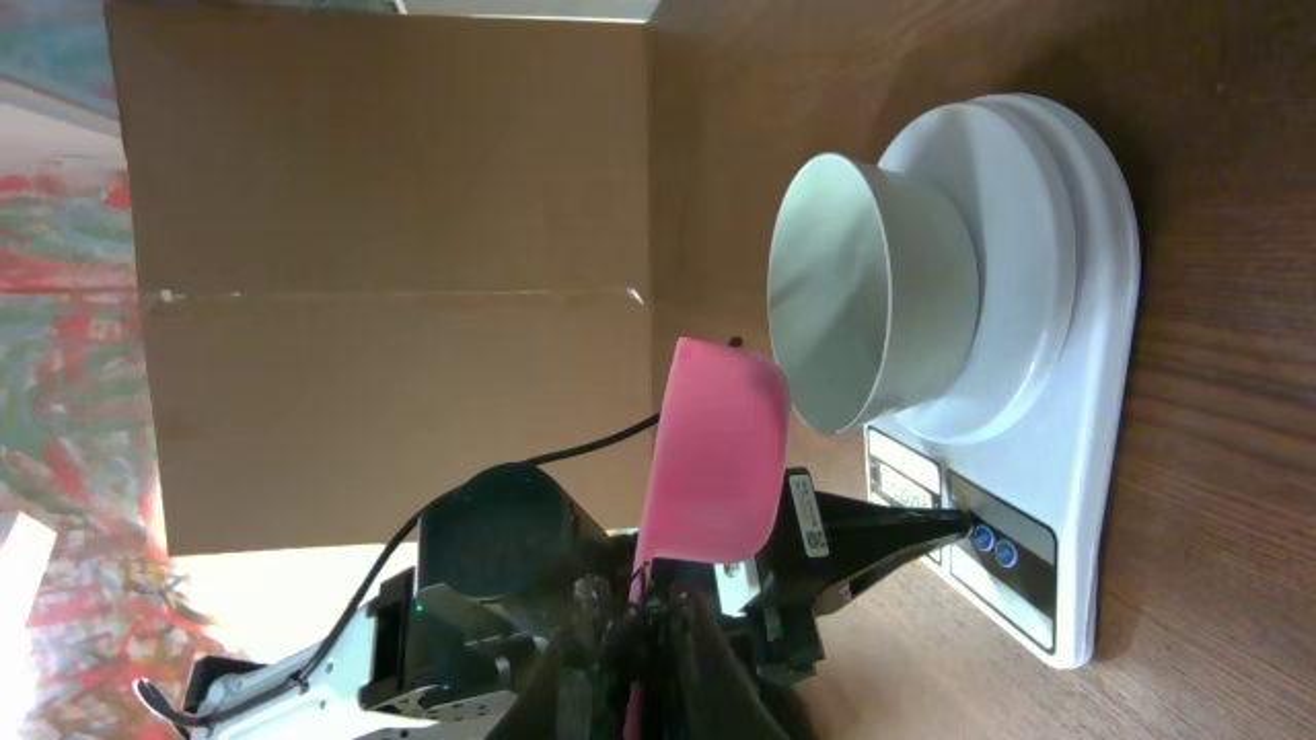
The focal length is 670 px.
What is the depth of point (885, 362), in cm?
24.1
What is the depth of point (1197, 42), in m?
0.210
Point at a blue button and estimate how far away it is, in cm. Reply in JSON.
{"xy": [1008, 553], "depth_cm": 27.7}
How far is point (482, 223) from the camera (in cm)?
103.4
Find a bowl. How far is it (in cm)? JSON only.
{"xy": [856, 336], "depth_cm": 33.9}
